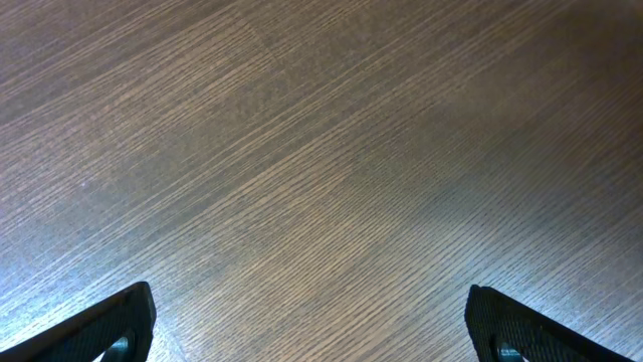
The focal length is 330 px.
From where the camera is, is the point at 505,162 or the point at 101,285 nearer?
the point at 101,285

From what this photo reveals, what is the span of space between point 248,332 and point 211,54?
0.198 metres

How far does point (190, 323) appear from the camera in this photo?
217 millimetres

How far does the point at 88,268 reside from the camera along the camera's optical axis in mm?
217

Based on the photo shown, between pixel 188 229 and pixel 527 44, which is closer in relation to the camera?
pixel 188 229

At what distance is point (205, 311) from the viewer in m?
0.218

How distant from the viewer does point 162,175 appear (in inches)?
8.94

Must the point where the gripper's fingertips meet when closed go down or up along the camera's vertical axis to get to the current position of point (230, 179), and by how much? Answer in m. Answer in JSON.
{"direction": "up", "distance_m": 0.035}

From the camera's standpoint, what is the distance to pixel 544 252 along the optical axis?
23.4cm

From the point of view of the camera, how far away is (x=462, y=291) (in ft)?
0.747

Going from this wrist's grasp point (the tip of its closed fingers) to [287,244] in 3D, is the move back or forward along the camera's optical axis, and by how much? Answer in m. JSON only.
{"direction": "forward", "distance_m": 0.131}

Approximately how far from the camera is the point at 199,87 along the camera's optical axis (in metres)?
0.236

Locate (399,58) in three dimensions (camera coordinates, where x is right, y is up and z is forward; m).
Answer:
(0.061, 0.092, 0.246)

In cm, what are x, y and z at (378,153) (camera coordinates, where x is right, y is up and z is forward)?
(4.3, 1.9, 23.7)

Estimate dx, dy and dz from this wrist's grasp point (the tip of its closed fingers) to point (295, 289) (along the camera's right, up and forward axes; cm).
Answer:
(-1.5, -4.0, 12.8)

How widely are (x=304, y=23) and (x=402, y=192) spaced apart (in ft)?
0.479

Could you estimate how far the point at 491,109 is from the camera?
245 millimetres

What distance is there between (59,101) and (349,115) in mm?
206

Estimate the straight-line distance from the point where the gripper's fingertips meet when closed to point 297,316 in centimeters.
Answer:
13.9

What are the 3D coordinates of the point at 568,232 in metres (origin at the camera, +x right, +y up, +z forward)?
(0.183, -0.039, 0.236)

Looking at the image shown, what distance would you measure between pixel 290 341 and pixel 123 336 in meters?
0.159

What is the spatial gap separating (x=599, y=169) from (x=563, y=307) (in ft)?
0.349

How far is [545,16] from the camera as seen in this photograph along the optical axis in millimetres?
257

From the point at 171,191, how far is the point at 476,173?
8.63 inches
